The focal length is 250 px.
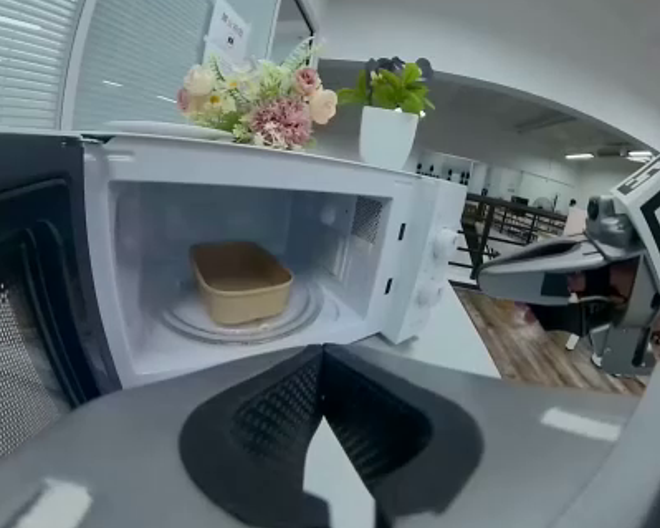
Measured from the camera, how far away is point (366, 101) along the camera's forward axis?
264mm

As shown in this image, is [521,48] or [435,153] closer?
[521,48]

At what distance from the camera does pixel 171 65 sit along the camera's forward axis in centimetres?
61.9

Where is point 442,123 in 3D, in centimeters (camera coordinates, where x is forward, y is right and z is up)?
(317.3, 171.1, 205.2)

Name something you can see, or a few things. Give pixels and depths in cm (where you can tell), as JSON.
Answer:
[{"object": "tan container", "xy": [239, 283], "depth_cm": 36.2}, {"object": "round glass tray", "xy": [295, 312]}]

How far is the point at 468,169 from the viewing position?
3.311m

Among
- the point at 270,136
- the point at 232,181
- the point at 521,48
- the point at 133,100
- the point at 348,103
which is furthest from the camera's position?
the point at 521,48

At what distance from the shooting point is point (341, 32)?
6.153 feet

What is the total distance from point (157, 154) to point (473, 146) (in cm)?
414.5

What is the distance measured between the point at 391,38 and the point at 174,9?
2206mm

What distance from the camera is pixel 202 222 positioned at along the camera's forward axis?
1.356 feet

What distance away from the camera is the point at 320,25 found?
179.8cm

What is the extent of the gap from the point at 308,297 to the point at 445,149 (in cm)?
385.2

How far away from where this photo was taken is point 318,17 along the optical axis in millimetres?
1687

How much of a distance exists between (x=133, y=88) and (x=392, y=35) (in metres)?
2.471

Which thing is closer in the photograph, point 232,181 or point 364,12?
point 232,181

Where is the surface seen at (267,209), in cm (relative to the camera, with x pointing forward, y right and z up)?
(46.1, -12.1, 10.3)

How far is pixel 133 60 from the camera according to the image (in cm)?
47.7
